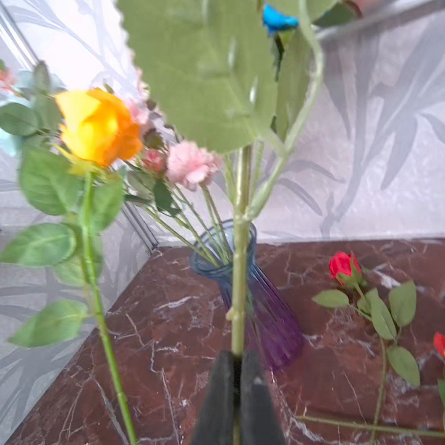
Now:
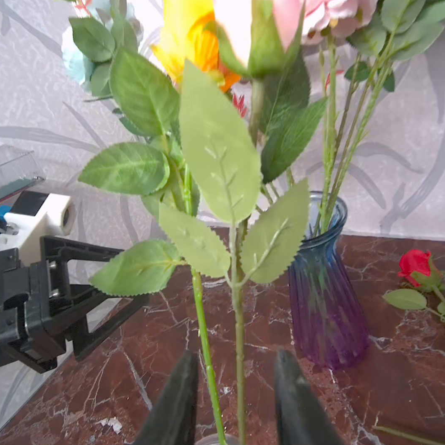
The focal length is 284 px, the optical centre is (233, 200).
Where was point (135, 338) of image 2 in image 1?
[105, 365]
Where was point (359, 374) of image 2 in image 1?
[294, 371]
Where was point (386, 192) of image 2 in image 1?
[319, 201]
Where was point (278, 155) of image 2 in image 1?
moved
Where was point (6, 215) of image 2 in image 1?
moved
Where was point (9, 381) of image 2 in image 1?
out of view
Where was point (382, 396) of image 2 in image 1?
[311, 389]
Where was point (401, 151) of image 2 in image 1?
[325, 165]
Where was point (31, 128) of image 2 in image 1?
out of view
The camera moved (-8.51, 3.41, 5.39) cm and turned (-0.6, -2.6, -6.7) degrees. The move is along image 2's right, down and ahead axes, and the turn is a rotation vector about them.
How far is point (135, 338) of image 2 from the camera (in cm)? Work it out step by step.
Same point in image 1: (105, 365)
Lens distortion: small, but non-square pixels can throw off triangulation
Depth ≈ 57.6 cm
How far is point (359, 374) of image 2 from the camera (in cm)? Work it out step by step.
Same point in image 1: (294, 371)
Lens distortion: small, but non-square pixels can throw off triangulation
Depth ≈ 38.5 cm
